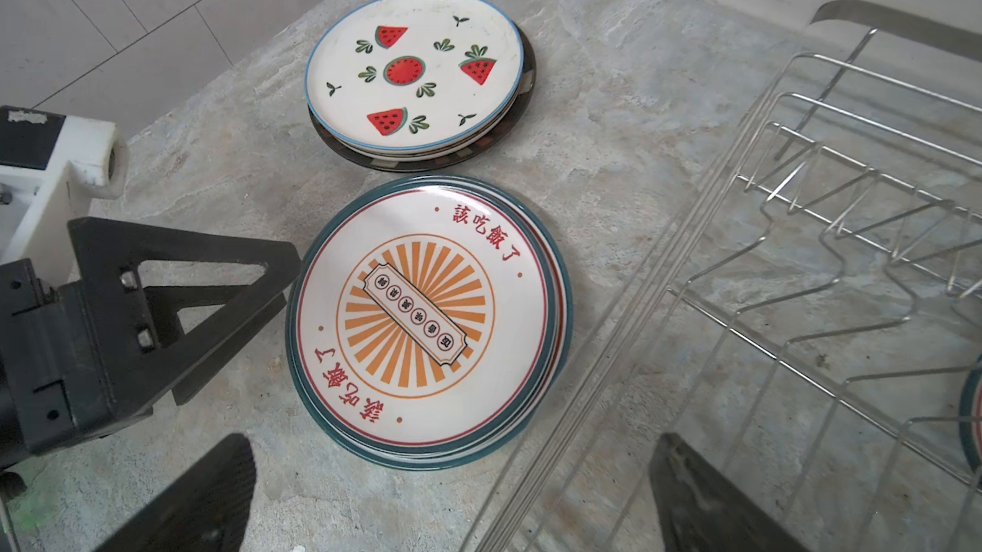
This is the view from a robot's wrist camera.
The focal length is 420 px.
[INFO] measured fingertip distance to the dish rack seen at [858, 251]: 0.366 metres
[INFO] measured fingertip distance to the watermelon-print plate seen at [415, 65]: 0.368 metres
